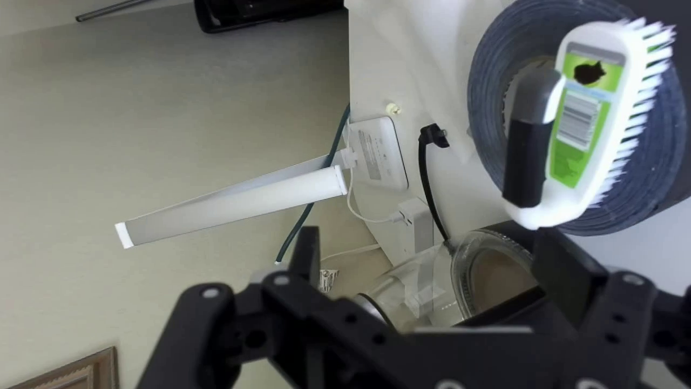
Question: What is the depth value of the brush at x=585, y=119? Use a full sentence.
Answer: The depth of the brush at x=585, y=119 is 0.192 m.

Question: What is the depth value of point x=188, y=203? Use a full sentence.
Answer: The depth of point x=188, y=203 is 0.500 m.

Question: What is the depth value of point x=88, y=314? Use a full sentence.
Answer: The depth of point x=88, y=314 is 0.682 m.

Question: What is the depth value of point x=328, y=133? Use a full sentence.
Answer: The depth of point x=328, y=133 is 1.035 m.

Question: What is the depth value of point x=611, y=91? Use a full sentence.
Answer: The depth of point x=611, y=91 is 0.176 m.

